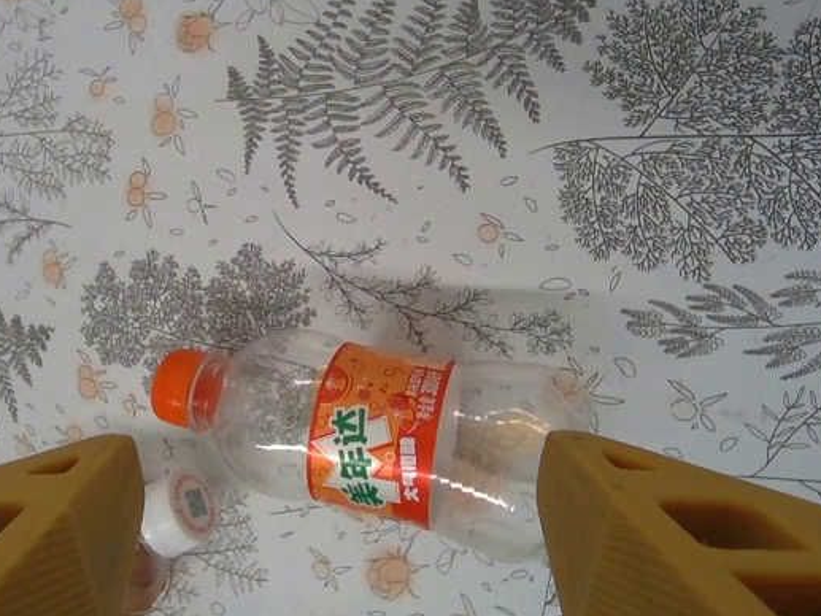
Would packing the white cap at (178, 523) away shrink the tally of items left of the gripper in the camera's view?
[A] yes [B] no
A

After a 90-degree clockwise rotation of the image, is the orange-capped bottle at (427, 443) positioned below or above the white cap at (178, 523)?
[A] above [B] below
B

